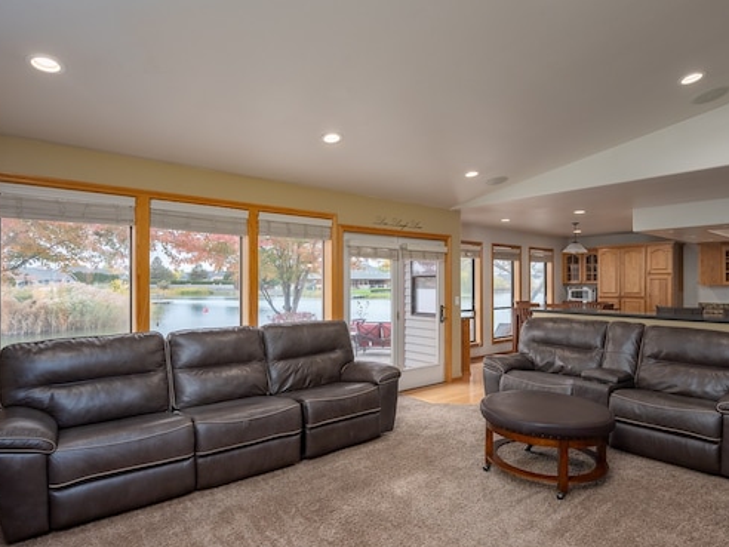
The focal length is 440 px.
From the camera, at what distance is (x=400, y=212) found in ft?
18.1

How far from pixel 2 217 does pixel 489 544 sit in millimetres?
3818

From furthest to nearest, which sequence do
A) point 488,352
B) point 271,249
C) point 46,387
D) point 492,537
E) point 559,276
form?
point 559,276
point 488,352
point 271,249
point 46,387
point 492,537

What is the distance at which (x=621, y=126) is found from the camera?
3.80 meters

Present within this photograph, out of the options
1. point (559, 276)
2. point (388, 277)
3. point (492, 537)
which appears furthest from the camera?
point (559, 276)

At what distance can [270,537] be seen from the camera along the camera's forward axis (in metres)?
2.34

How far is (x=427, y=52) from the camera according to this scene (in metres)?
2.63

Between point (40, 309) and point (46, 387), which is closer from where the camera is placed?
point (46, 387)

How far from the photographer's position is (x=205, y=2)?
6.93ft

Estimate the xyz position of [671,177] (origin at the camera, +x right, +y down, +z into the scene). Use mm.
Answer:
(2831, -883, 3950)

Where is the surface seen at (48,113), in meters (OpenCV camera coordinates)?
(-2.03, -1.03, 2.94)

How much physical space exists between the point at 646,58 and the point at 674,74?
0.40m

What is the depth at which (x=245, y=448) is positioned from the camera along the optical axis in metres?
3.01

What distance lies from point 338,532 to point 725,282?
25.9ft

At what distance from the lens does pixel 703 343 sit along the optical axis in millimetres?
3583

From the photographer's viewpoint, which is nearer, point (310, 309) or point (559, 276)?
point (310, 309)

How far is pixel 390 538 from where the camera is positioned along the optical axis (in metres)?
2.29

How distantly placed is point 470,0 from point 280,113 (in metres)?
1.50

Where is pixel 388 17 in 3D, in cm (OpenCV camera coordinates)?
(13, -132, 231)

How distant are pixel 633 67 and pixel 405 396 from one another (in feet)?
13.0

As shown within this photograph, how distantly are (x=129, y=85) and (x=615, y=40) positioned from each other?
9.61 feet

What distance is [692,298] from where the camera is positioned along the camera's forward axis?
780 cm

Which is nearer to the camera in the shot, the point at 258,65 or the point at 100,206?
the point at 258,65
